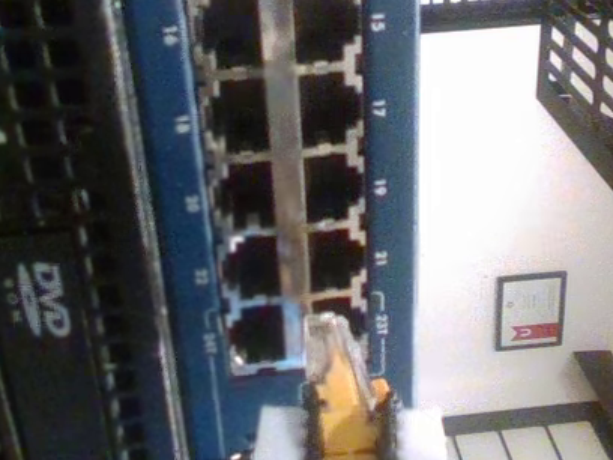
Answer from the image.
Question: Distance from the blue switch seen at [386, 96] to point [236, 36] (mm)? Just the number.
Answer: 26

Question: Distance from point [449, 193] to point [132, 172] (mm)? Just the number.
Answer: 4994

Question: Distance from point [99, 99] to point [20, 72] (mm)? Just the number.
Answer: 11

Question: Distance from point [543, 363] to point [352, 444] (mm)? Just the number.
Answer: 6271

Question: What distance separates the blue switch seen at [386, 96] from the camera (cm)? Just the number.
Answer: 14.7

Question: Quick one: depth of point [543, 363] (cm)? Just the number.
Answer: 612.8

